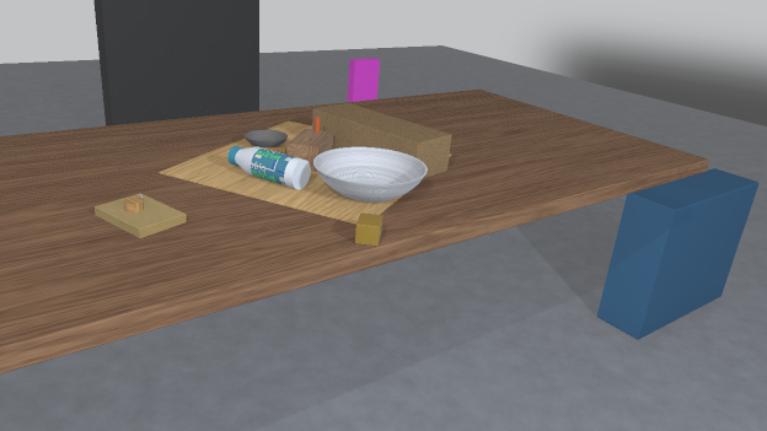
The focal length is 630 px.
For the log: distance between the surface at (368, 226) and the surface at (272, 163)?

approximately 22.9 centimeters

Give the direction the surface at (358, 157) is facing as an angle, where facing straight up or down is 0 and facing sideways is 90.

approximately 54 deg

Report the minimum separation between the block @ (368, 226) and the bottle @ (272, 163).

approximately 15.3 centimeters

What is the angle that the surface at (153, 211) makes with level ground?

approximately 0 deg

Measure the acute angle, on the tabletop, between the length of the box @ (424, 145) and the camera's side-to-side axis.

approximately 42 deg

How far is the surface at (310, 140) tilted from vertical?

approximately 88 deg

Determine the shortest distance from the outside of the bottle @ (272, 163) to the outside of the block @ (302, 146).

approximately 3.8 centimeters

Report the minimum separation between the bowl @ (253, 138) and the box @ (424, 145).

approximately 4.8 centimeters

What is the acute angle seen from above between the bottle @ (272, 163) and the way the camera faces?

approximately 62 deg

